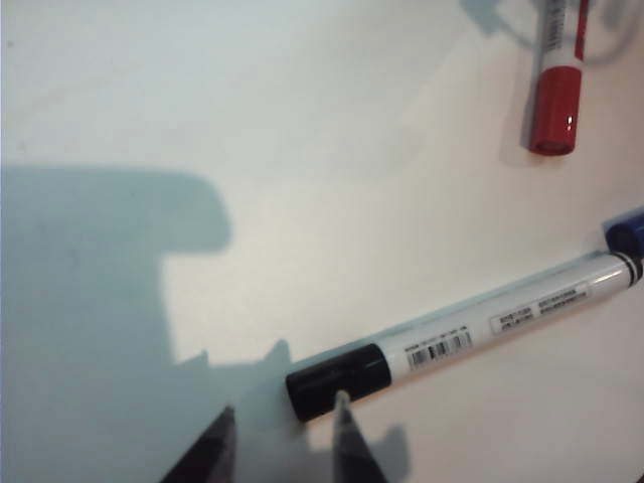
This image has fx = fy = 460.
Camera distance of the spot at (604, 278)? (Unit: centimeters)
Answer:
17.2 cm
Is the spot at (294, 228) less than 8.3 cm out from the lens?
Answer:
no
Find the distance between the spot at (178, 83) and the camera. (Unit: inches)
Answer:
5.8 in
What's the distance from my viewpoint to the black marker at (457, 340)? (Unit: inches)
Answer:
6.0 in
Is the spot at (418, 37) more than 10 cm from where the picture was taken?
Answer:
yes
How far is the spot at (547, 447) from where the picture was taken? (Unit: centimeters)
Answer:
17.4 cm
